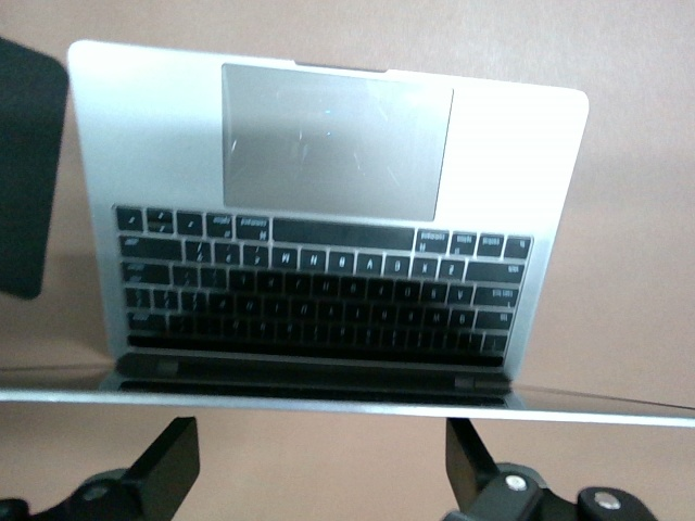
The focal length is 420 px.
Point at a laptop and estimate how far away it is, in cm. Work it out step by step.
Pixel: (317, 230)
Endpoints: (92, 213), (549, 257)
Apparent size = sqrt((549 - 92)^2 + (257 - 213)^2) = 459 px
Actual size: about 30.3 cm
Distance = focal length * actual size / apparent size = 420 * 30.3 / 459 = 27.7 cm
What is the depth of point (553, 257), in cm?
29.5
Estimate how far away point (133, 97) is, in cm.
24.1
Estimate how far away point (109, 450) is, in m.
0.34
